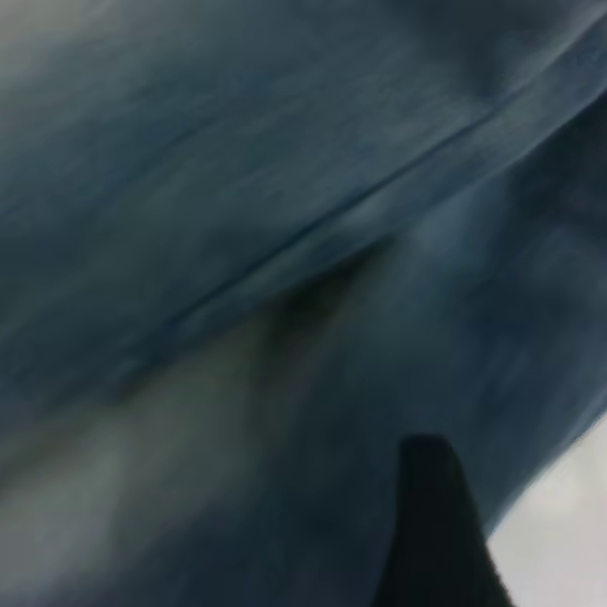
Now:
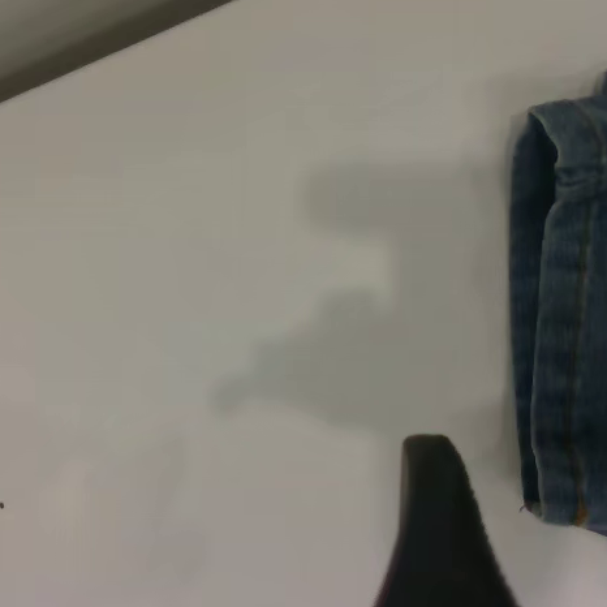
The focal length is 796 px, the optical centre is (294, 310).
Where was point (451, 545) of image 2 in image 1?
on the gripper
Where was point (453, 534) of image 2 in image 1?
on the gripper
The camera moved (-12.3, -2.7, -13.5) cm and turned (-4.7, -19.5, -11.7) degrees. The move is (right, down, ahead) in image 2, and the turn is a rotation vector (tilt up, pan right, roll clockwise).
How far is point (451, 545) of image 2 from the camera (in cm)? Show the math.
In image 1: it moves with the camera, so can't triangulate
Estimated depth: about 9.3 cm
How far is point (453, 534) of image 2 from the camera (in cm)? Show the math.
In image 1: it moves with the camera, so can't triangulate
Estimated depth: about 9.6 cm
